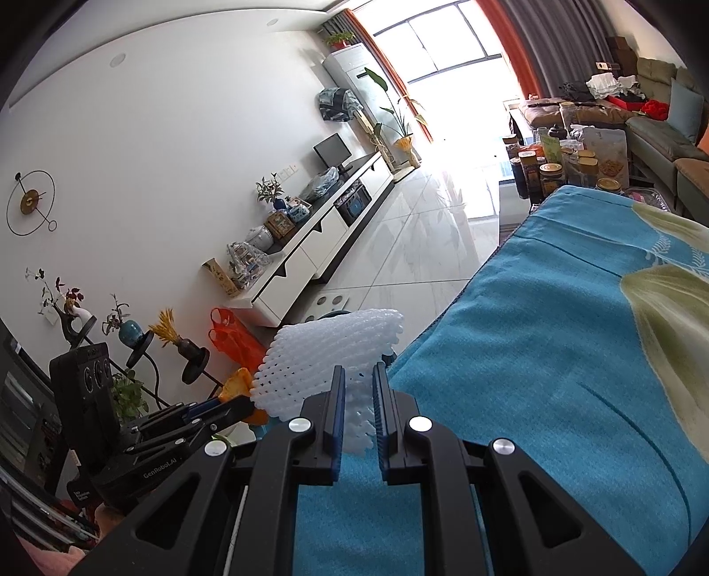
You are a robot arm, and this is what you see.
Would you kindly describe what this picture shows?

A tilted view of a bright living room shows black gripper jaws in front of a white bumpy sheet, beside a surface covered in blue cloth, with a long white cabinet, plants and a sofa beyond.

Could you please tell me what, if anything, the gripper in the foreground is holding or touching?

White bumpy, bubble-wrap-like sheet

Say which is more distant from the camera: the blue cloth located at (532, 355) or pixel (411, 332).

pixel (411, 332)

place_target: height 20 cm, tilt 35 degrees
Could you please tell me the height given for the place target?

20 cm

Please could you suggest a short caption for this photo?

Gripper at work in a bright living room

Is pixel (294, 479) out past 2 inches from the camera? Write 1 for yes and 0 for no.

1

